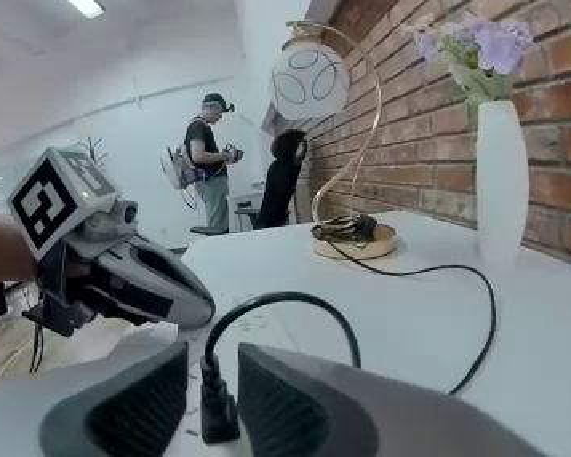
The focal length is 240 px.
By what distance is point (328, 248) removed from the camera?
0.421 m

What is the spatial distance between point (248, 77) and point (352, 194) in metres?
2.466

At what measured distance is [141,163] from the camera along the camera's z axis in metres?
2.620

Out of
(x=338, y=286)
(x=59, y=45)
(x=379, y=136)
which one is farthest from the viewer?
(x=59, y=45)

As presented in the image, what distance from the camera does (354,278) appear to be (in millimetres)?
336

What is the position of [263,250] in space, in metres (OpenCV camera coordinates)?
(-0.045, 0.044, 0.496)

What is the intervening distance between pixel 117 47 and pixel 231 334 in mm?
3739

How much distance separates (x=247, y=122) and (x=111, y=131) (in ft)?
5.858

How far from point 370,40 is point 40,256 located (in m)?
0.926

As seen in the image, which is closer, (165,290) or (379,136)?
(165,290)

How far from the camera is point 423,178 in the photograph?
2.025ft

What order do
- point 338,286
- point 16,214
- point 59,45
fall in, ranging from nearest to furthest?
point 16,214
point 338,286
point 59,45

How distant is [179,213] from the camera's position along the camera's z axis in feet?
9.444

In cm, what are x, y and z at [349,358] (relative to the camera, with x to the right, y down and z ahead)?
(5.6, 10.3, 18.9)

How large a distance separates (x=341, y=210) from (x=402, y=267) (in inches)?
34.84

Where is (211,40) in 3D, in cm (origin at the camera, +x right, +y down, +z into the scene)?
(-76.4, -236.6, 247.1)

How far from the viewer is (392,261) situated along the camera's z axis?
1.250 ft

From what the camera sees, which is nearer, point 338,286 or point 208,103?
point 338,286

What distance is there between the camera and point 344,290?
0.308 meters

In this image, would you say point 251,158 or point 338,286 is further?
point 251,158

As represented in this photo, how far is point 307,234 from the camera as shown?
584mm

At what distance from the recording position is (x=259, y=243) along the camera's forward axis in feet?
1.797

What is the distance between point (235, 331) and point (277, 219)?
3.962ft
